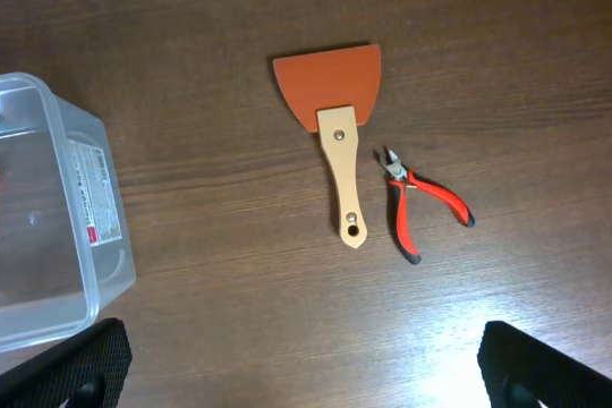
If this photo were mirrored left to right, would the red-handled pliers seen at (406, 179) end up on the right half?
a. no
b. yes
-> a
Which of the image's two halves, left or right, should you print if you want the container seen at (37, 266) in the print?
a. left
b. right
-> a
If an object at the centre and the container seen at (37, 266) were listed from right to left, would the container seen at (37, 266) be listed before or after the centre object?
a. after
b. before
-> a
